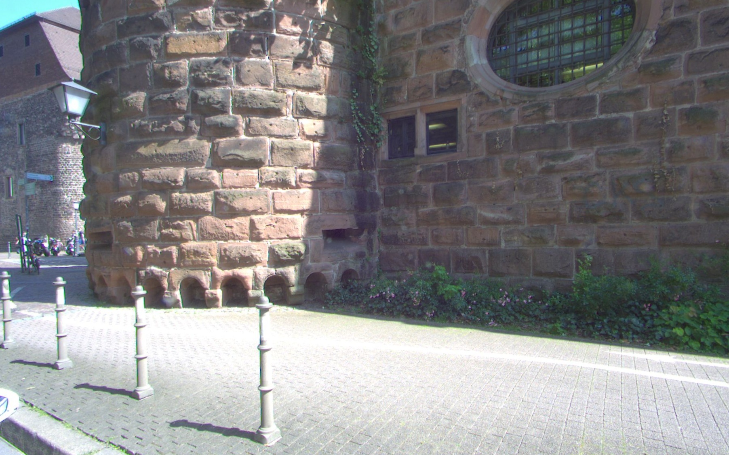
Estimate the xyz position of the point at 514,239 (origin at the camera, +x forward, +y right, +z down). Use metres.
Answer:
(6.76, 2.57, 0.20)

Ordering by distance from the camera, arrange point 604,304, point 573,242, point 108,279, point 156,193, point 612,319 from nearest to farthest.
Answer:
point 612,319 → point 604,304 → point 573,242 → point 156,193 → point 108,279

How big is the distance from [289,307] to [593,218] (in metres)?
5.19

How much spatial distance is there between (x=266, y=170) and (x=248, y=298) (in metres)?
2.16

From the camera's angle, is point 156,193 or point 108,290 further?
point 108,290

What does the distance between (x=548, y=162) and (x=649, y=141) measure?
1.35 meters

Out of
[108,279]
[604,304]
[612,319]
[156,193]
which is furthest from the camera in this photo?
[108,279]

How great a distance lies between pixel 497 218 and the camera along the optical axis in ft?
22.5

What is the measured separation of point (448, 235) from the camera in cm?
733

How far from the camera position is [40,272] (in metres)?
14.3

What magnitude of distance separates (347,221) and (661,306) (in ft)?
16.4

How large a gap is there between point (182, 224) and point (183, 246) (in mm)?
363

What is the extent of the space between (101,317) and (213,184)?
2.66 meters

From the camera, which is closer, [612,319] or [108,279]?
[612,319]

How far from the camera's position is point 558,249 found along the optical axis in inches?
252

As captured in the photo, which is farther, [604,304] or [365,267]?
[365,267]

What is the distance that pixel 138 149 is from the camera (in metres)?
6.99

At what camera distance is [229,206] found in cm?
674

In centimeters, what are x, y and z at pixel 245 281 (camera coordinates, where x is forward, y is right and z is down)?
(682, -204, 90)

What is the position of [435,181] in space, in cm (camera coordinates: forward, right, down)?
(748, 135, -84)

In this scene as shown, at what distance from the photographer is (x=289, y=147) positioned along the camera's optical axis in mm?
6995

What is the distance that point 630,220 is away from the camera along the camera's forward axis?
5.89 metres

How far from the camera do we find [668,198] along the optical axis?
5632 millimetres
